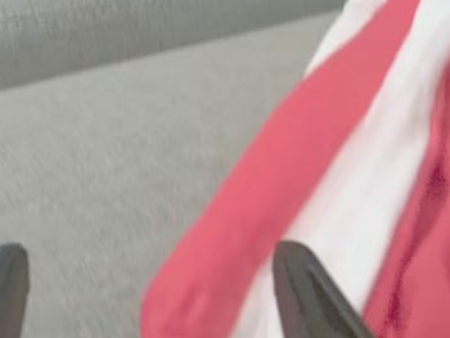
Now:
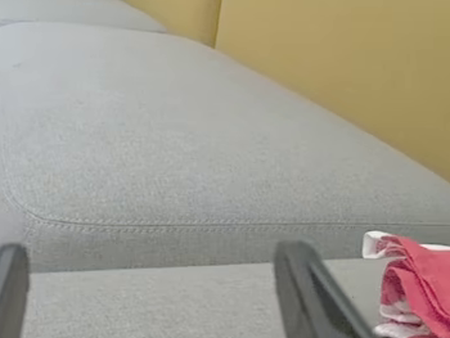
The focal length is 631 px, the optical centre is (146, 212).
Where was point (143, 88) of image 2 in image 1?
out of view
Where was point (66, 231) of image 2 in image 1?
out of view
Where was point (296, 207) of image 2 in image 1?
out of view
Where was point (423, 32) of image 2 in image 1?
out of view
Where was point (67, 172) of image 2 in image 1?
out of view
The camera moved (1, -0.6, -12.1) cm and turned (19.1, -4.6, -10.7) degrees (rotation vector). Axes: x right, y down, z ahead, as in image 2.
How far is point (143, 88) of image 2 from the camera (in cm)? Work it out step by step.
In image 1: out of view, so can't triangulate
Depth ~ 88.8 cm
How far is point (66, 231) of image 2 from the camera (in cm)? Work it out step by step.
In image 1: out of view, so can't triangulate
Depth ~ 55.1 cm
